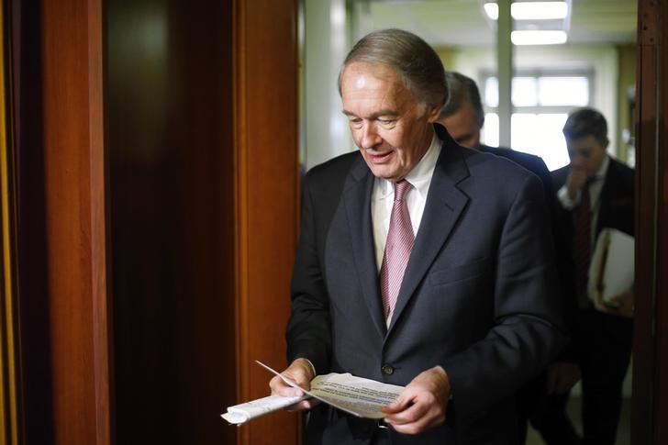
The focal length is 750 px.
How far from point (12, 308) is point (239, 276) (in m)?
0.84

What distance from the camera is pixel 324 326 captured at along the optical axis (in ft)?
5.61

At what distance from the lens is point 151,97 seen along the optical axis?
6.63 feet

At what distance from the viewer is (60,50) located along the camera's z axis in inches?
68.4

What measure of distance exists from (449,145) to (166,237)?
87 centimetres

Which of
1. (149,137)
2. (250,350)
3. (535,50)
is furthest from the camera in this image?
(535,50)

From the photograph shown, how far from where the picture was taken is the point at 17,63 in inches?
65.9

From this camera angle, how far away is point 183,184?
85.7 inches

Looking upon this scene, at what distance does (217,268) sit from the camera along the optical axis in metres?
2.31

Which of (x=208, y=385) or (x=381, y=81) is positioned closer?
(x=381, y=81)

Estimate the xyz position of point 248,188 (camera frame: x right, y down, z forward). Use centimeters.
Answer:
(-26, -10, 230)

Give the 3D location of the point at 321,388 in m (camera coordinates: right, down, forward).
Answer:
(-0.03, 0.34, 1.51)

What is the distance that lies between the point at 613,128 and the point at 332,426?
7.45m

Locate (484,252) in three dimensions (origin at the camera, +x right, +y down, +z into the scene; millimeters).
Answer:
(312, 63, 1557)

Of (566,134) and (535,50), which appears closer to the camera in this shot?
(566,134)

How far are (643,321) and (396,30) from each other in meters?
1.18

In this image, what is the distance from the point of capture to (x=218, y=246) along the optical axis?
231 cm

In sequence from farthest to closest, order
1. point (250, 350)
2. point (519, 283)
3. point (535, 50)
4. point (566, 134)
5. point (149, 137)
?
point (535, 50), point (566, 134), point (250, 350), point (149, 137), point (519, 283)

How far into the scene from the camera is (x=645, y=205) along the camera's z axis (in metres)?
2.15

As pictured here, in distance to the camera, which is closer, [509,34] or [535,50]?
[509,34]

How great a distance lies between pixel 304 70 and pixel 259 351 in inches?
35.6

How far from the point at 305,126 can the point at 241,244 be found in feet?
1.44

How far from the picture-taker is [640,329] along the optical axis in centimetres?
218
